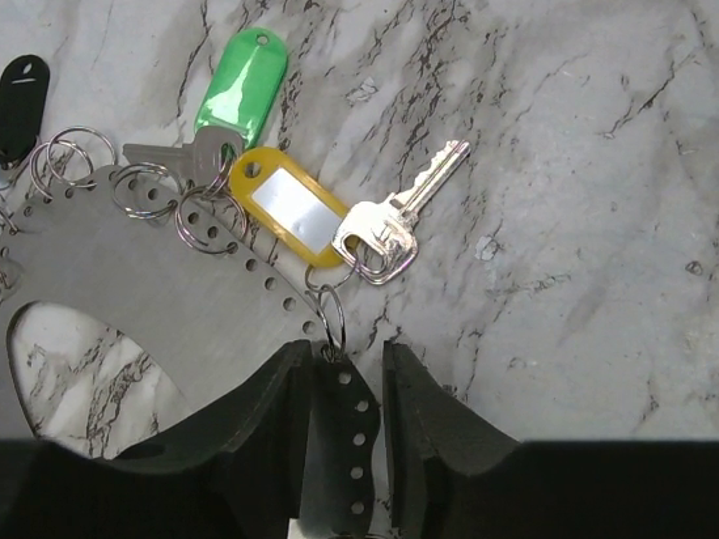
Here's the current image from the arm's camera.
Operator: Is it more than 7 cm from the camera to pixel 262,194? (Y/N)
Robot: Y
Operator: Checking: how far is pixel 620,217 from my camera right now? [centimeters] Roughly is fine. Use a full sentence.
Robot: The z-distance from the camera to pixel 620,217 is 15 cm.
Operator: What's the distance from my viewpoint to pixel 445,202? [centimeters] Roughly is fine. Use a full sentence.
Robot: Pixel 445,202 has a depth from the camera of 16 cm.
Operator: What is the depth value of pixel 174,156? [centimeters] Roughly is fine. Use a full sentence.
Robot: The estimated depth of pixel 174,156 from the camera is 19 cm.
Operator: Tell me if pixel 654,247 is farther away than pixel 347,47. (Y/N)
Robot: N
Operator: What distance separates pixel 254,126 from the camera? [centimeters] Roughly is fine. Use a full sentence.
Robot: Measured from the camera, pixel 254,126 is 18 cm away.
